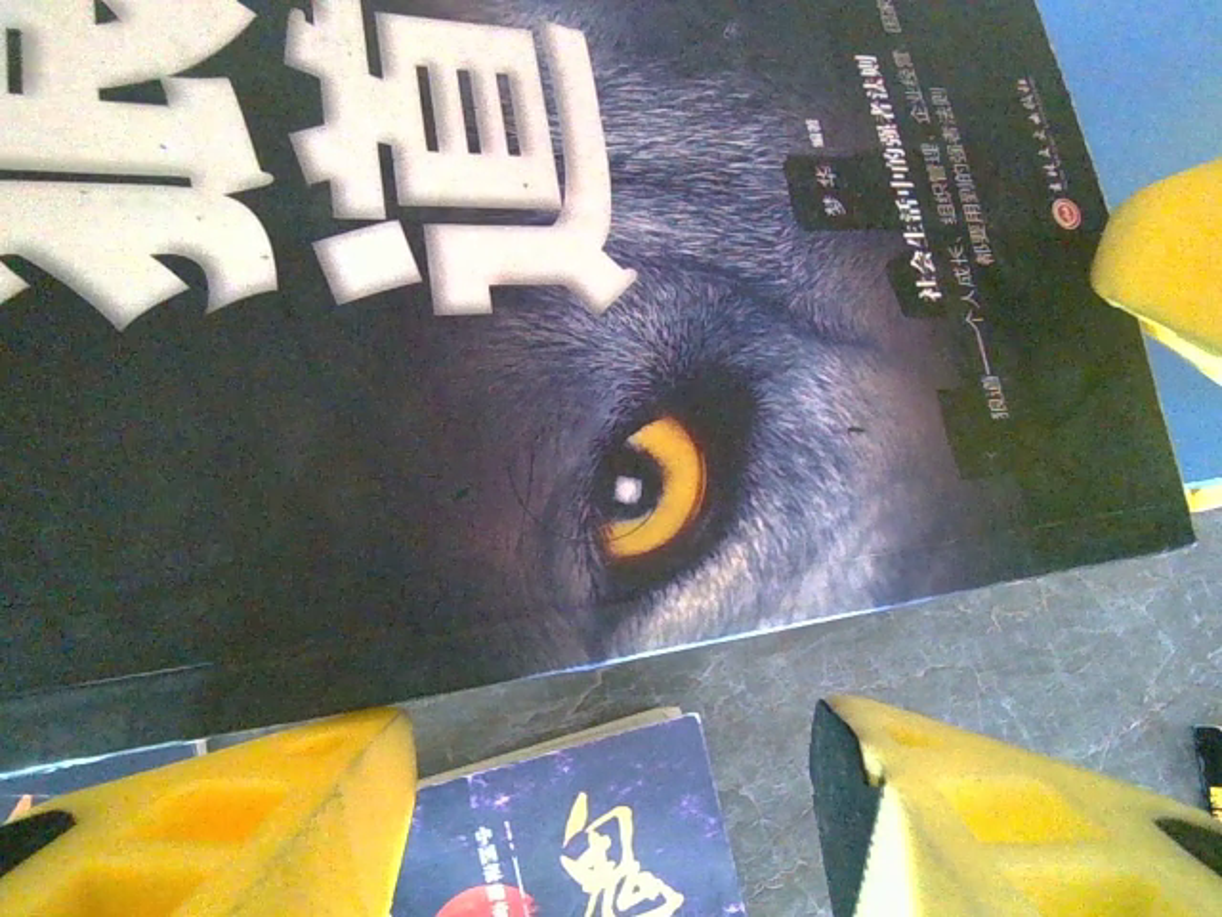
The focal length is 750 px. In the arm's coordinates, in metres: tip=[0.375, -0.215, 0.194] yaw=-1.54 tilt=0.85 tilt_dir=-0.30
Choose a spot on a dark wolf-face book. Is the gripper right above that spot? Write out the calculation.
Dark wolf-face book: at (375, 425)
Where the gripper would land: (437, 729)
Offset right in the picture ~ -0.032 m
Offset up in the picture ~ 0.036 m
Picture right, in the arm's axes = (cos(yaw), sin(yaw)) = (cos(-1.54), sin(-1.54)) = (0.031, -1.000)
Picture up, in the arm's axes = (-sin(yaw), cos(yaw)) = (1.000, 0.031)
Move = offset right * picture right + offset up * picture up = -0.032 * (0.031, -1.000) + 0.036 * (1.000, 0.031) = (0.035, 0.033) m
New position = tip + move = (0.375, -0.215) + (0.035, 0.033) = (0.410, -0.182) m
Length of the move = sqrt(0.035**2 + 0.033**2) = 0.048 m
Lined up (within 0.02 m)? 0.048 >= 0.02, so no
